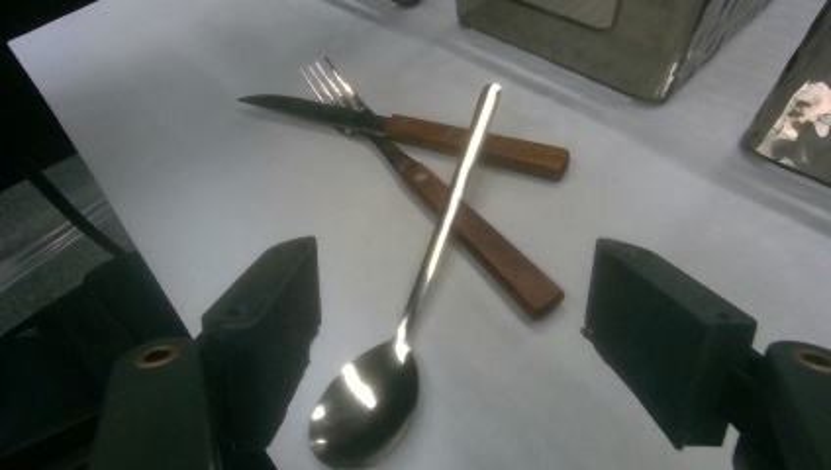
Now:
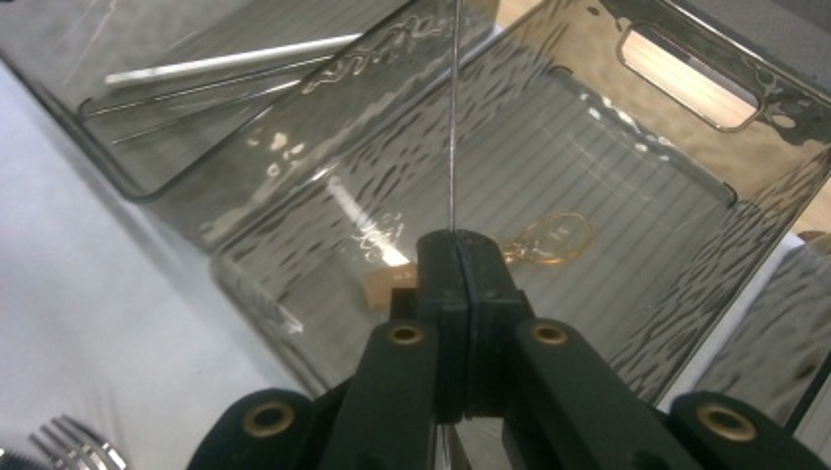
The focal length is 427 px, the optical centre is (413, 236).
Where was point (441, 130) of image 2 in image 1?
out of view
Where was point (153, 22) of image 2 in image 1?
out of view
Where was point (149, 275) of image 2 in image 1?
[361, 22]
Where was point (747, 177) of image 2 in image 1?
out of view
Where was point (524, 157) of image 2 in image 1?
out of view
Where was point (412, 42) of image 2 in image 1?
out of view
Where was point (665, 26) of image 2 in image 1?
out of view
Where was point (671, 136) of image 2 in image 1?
out of view
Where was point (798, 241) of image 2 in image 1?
out of view
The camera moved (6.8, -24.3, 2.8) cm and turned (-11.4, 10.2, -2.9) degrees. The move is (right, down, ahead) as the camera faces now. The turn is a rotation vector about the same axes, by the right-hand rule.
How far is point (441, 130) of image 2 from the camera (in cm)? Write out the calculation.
Same point in image 1: out of view, so can't triangulate
Depth by eye ≈ 23.8 cm
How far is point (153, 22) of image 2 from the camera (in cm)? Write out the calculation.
Same point in image 1: out of view, so can't triangulate
Depth by eye ≈ 27.7 cm
